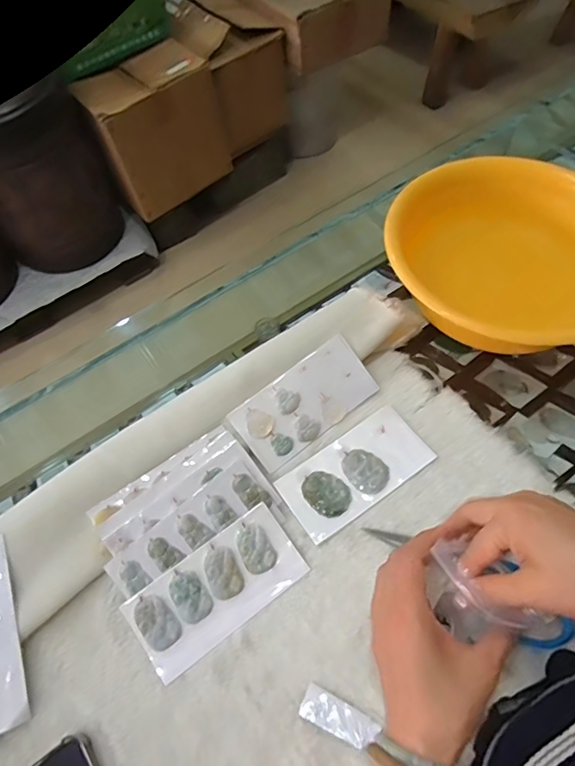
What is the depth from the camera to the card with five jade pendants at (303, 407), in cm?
53.4
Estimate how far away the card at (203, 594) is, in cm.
45.0
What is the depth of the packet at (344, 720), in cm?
39.7
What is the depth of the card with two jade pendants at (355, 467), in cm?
50.9
